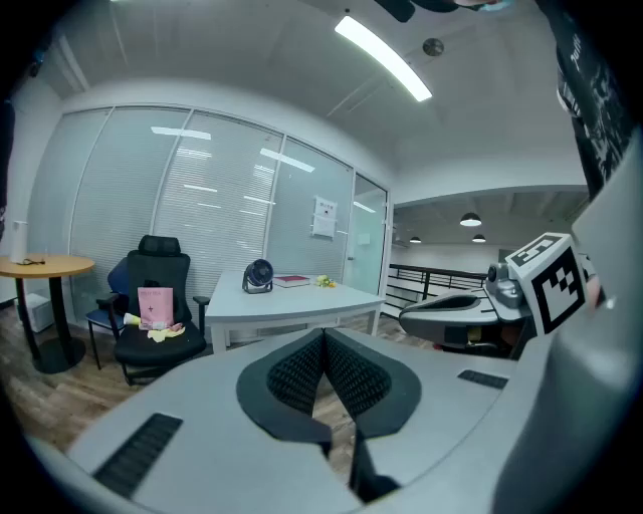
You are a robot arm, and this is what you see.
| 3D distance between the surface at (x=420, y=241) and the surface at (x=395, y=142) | 2.57 m. |
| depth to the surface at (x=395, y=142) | 2.63 m. |
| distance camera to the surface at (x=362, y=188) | 2.35 m. |
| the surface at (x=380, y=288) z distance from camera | 2.72 m. |
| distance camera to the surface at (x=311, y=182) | 1.78 m. |
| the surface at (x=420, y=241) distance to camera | 3.69 m. |
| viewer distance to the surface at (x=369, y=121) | 2.19 m. |
